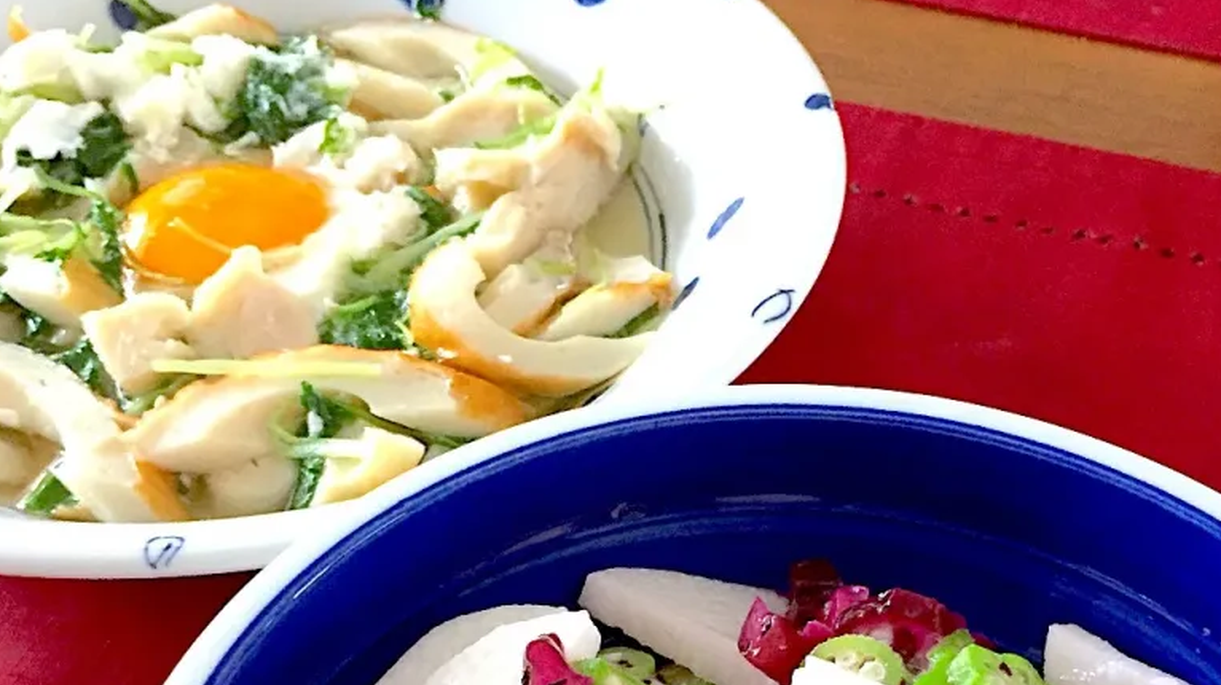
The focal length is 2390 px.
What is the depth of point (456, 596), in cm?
32.1
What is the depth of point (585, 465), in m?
0.322
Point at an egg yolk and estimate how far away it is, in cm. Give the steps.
Location: (219, 217)
Edges: (125, 239), (327, 195)
Size in the image = sqrt((327 - 125)^2 + (239 - 195)^2) = 207 px
Real size ≈ 4.1 cm
Depth = focal length * real size / size in the image = 2390 * 4.1 / 207 = 47.3 cm
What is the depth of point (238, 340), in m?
0.436
